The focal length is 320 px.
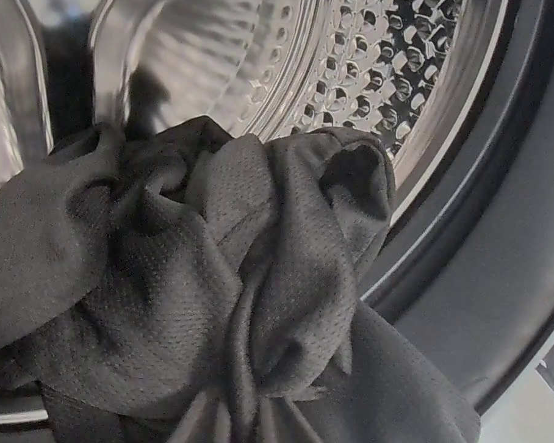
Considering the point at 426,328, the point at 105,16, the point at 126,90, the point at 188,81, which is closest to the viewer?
the point at 426,328

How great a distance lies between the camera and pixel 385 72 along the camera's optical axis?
9.95 inches

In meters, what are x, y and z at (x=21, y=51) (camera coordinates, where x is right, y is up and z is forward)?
(-0.166, 0.115, 0.153)

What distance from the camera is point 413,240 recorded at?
0.127 metres

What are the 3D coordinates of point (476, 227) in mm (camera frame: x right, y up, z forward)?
(78, -3, 114)

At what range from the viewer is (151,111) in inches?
10.10

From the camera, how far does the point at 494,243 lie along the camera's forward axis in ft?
0.354

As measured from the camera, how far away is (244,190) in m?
0.098

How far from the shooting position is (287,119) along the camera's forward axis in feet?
1.096

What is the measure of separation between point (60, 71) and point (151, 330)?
0.200m

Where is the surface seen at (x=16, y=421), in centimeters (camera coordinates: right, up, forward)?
(-7.9, -6.4, 6.8)

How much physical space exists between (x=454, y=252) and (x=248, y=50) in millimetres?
279

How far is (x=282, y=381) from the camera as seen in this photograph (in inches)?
3.09

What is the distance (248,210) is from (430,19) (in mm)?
232

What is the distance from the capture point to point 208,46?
26.7 centimetres

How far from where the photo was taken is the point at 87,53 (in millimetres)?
179

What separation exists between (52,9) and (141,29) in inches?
2.68

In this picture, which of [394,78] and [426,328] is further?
[394,78]

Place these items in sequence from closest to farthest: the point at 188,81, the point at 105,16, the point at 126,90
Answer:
the point at 105,16 → the point at 126,90 → the point at 188,81

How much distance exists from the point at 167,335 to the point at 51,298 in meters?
0.035

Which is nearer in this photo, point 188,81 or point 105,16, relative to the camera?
point 105,16

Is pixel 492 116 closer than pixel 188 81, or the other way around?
pixel 492 116

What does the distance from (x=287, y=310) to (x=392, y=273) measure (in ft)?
0.202
